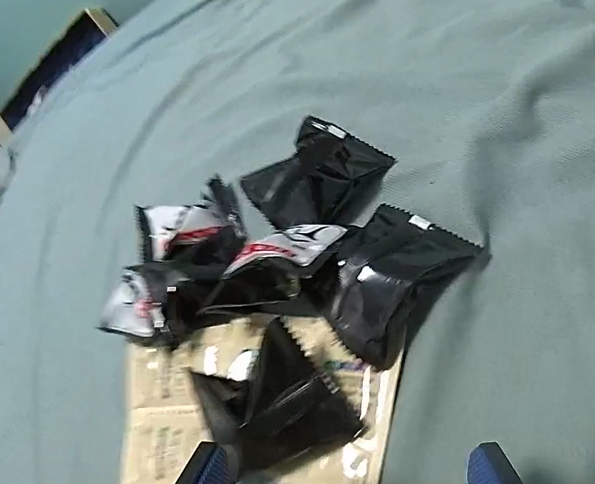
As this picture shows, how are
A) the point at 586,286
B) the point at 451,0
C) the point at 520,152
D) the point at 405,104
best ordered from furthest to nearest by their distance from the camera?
1. the point at 451,0
2. the point at 405,104
3. the point at 520,152
4. the point at 586,286

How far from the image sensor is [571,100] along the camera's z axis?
0.622 feet

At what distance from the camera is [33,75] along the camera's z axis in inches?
62.20

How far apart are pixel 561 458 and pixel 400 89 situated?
21.7 cm

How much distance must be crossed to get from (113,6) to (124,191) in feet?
5.251

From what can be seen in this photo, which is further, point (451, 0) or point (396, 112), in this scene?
point (451, 0)

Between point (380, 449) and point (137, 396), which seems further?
point (137, 396)

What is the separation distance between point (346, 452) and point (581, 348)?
10.3 centimetres

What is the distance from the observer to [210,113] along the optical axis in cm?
35.5

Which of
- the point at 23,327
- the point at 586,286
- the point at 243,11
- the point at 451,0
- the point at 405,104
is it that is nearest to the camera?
the point at 586,286

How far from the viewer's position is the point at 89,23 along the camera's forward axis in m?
1.463

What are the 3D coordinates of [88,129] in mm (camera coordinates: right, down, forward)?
(-275, -159, 522)

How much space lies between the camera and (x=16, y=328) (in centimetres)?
37.5

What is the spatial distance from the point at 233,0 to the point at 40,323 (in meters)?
0.433

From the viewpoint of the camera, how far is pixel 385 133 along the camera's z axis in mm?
239

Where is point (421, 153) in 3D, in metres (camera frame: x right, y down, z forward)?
(0.062, -0.047, 0.218)

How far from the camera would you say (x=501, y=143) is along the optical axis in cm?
19.6

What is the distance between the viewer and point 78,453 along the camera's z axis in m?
0.244

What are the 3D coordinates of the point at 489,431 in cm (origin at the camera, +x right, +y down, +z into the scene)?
(7.1, 6.8, 13.9)

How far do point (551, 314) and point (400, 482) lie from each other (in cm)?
8.9

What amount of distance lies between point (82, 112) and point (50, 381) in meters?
0.443

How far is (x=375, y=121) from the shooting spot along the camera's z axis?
0.249 meters

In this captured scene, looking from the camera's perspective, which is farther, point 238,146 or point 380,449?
point 238,146
